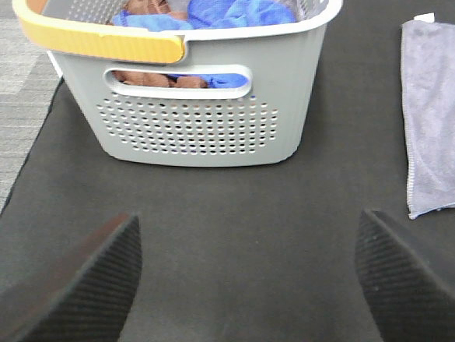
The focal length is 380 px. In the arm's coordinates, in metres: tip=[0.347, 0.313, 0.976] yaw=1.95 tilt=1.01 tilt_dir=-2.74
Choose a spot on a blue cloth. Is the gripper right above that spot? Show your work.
Blue cloth: pixel (220, 5)
Spot straight below the gripper: below the picture
Offset right in the picture ≈ -0.035 m
Offset up in the picture ≈ 0.397 m
Picture right, in the arm's axes = (cos(yaw), sin(yaw)) = (cos(1.95), sin(1.95)) = (-0.370, 0.929)
Picture up, in the arm's axes = (-sin(yaw), cos(yaw)) = (-0.929, -0.370)
Move = offset right * picture right + offset up * picture up = -0.035 * (-0.370, 0.929) + 0.397 * (-0.929, -0.370) = (-0.356, -0.179) m
New position = tip + move = (0.347, 0.313) + (-0.356, -0.179) = (-0.009, 0.134) m
Distance to move = sqrt((-0.356)^2 + (-0.179)^2) = 0.398 m
Lined up (within 0.02 m)? 0.398 >= 0.02, so no
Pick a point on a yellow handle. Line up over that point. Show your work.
Yellow handle: pixel (57, 34)
Spot straight below the gripper: below the picture
Offset right in the picture ≈ -0.138 m
Offset up in the picture ≈ 0.183 m
Picture right, in the arm's axes = (cos(yaw), sin(yaw)) = (cos(1.95), sin(1.95)) = (-0.370, 0.929)
Picture up, in the arm's axes = (-sin(yaw), cos(yaw)) = (-0.929, -0.370)
Move = offset right * picture right + offset up * picture up = -0.138 * (-0.370, 0.929) + 0.183 * (-0.929, -0.370) = (-0.119, -0.196) m
New position = tip + move = (0.347, 0.313) + (-0.119, -0.196) = (0.228, 0.117) m
Distance to move = sqrt((-0.119)^2 + (-0.196)^2) = 0.229 m
Lined up to begin with (within 0.02 m)? 0.229 >= 0.02, so no
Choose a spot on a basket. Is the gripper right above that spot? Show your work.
Basket: pixel (250, 124)
Spot straight below the gripper: below the picture
Offset right in the picture ≈ 0.002 m
Offset up in the picture ≈ 0.182 m
Picture right, in the arm's axes = (cos(yaw), sin(yaw)) = (cos(1.95), sin(1.95)) = (-0.370, 0.929)
Picture up, in the arm's axes = (-sin(yaw), cos(yaw)) = (-0.929, -0.370)
Move = offset right * picture right + offset up * picture up = 0.002 * (-0.370, 0.929) + 0.182 * (-0.929, -0.370) = (-0.170, -0.065) m
New position = tip + move = (0.347, 0.313) + (-0.170, -0.065) = (0.177, 0.248) m
Distance to move = sqrt((-0.170)^2 + (-0.065)^2) = 0.182 m
Lined up (within 0.02 m)? 0.182 >= 0.02, so no
